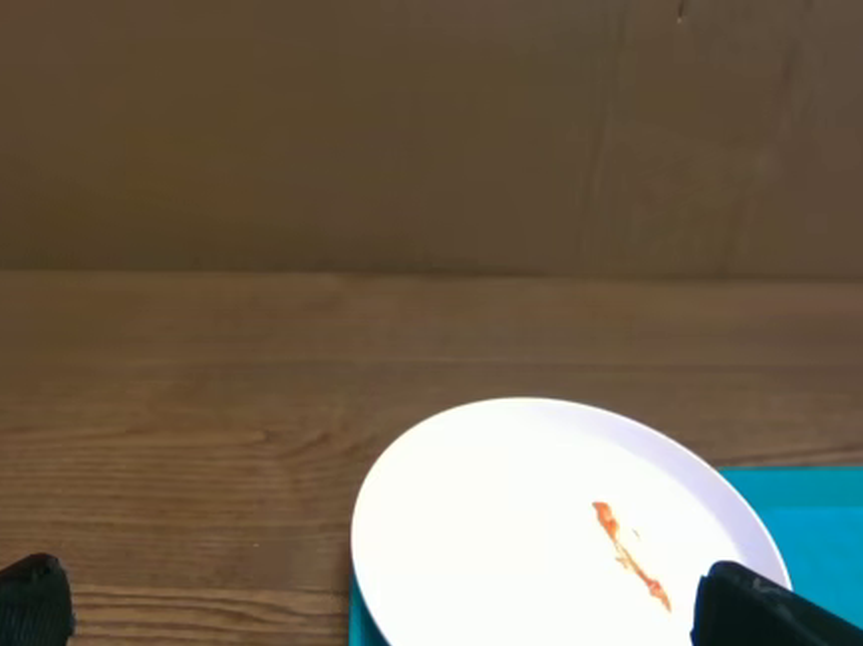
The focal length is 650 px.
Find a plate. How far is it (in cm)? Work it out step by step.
Location: (529, 595)
Edges: (353, 558), (780, 558)
Size in the image = 780 − 353 = 427 px
True size ≈ 18.0 cm
Depth = focal length × true size / size in the image = 650 × 18.0 / 427 = 27.4 cm
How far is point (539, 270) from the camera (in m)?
0.609
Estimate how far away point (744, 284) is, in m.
0.584
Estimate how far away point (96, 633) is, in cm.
27.3
